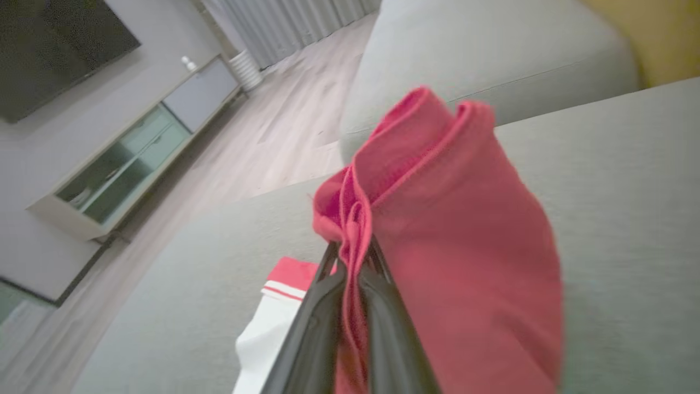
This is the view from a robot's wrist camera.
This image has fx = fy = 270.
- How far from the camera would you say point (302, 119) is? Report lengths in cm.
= 174.8
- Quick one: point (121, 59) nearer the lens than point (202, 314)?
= no
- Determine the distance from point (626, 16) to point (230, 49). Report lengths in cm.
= 357.9
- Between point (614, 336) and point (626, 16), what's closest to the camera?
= point (614, 336)
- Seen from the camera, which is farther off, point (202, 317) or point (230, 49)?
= point (230, 49)
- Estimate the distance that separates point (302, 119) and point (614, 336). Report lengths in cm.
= 180.9
